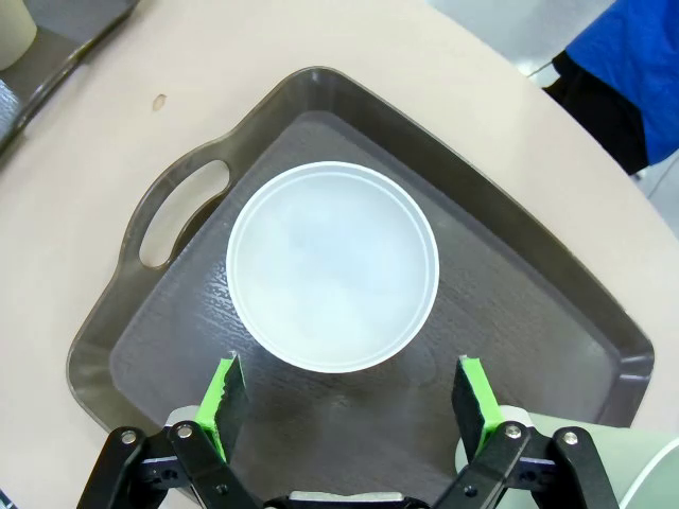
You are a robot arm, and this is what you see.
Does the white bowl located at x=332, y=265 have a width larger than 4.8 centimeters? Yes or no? yes
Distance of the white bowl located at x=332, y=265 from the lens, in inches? 9.7 inches
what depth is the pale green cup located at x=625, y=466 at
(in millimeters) 101 millimeters
